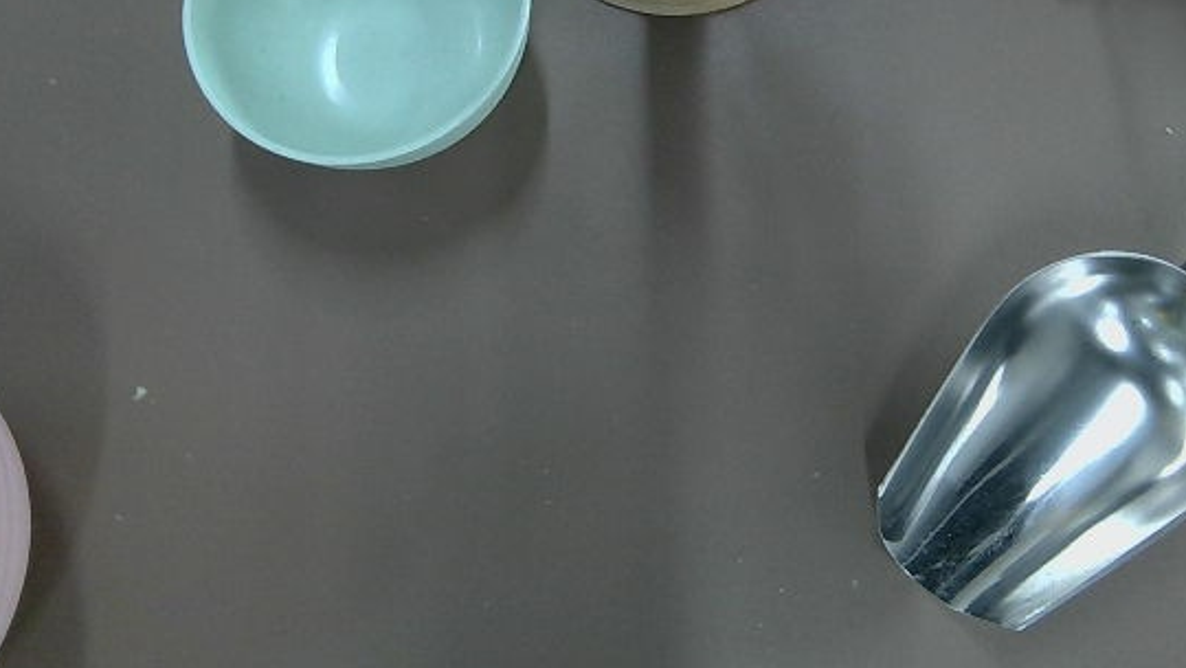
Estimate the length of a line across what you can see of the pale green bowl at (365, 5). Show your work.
Physical span ≈ 13.2 cm
Opposite edges: (185, 5), (528, 5)
Span in pixels = 528 − 185 = 343 px
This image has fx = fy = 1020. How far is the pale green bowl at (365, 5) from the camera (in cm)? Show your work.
Depth = focal length × physical span / span in pixels = 1020 × 13.2 / 343 = 39.3 cm
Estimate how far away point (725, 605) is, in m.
0.386
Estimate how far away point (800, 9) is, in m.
0.440
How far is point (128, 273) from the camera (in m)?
0.426
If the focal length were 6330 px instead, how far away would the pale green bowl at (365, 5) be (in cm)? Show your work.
Depth = focal length × physical span / span in pixels = 6330 × 13.2 / 343 = 243.6 cm
